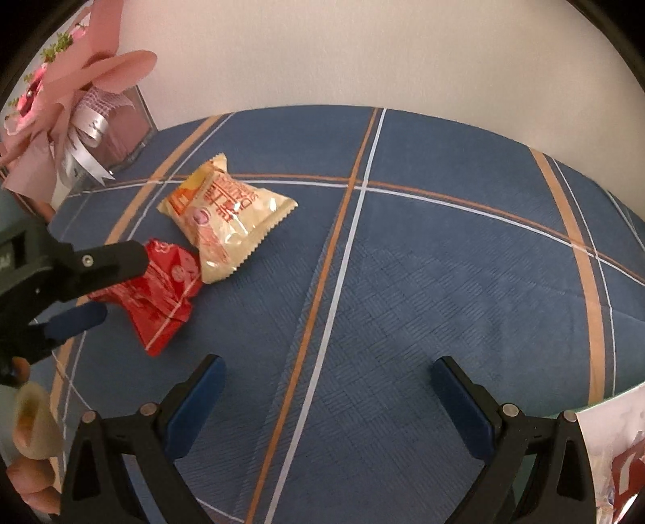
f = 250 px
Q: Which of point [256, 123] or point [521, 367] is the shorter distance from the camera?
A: Point [521, 367]
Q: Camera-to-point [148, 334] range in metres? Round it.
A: 0.11 m
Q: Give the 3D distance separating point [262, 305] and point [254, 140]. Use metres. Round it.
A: 0.19 m
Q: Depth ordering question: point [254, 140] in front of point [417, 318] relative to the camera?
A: No
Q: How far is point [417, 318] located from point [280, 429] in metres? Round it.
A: 0.09 m
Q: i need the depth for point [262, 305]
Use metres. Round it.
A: 0.14 m
